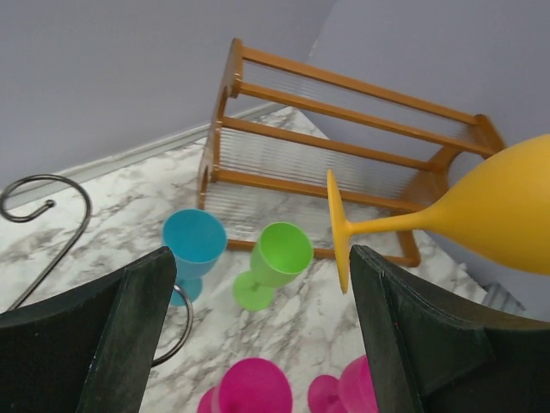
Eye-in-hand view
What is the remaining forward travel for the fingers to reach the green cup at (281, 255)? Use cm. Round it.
Around 21 cm.
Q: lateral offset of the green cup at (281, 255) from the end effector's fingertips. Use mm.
14 mm right.
